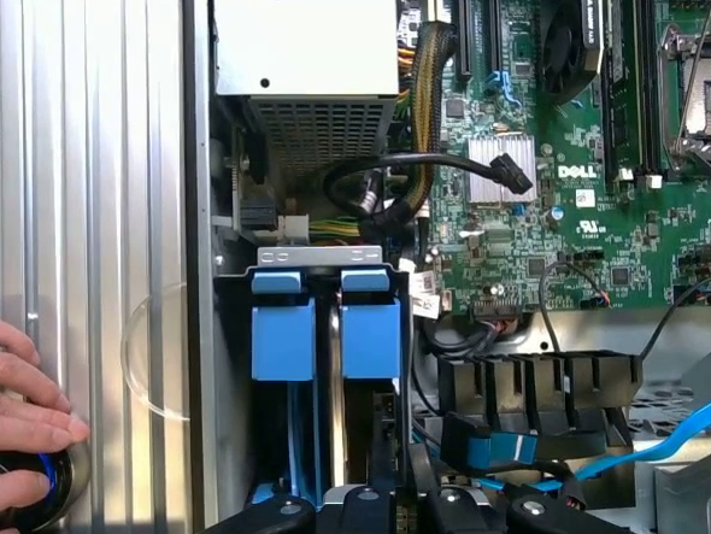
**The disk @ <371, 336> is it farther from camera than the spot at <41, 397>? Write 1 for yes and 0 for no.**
0

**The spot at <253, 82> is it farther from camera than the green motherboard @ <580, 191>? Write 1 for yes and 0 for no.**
0

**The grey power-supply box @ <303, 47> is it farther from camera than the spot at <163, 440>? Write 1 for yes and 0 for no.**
0

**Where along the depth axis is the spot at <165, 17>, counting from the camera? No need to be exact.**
34 centimeters

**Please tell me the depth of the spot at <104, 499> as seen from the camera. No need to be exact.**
32 centimeters

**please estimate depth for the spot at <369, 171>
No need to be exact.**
31 centimeters

